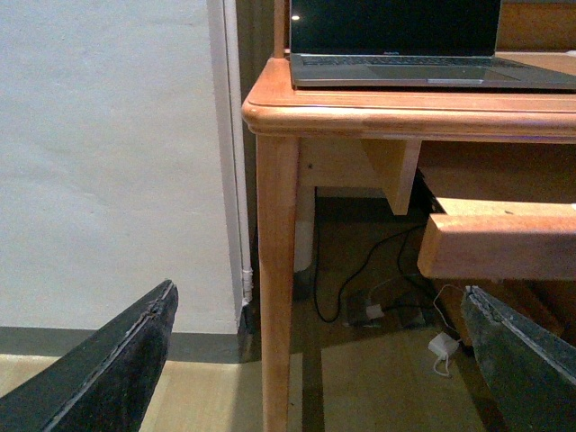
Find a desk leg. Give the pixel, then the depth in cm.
277,270, 41 centimetres
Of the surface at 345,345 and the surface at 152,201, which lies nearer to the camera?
the surface at 152,201
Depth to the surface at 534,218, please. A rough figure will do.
27 centimetres
